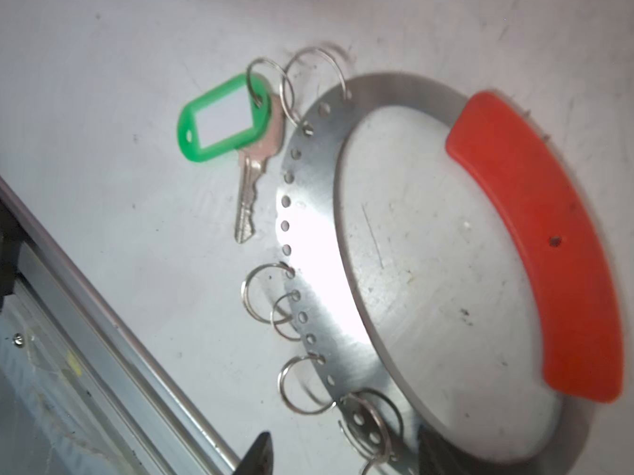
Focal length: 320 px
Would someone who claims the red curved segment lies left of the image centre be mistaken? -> yes
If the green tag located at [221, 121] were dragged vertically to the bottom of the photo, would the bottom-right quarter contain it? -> no
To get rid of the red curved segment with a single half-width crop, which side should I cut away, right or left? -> right
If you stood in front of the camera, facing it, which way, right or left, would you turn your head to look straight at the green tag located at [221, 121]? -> right
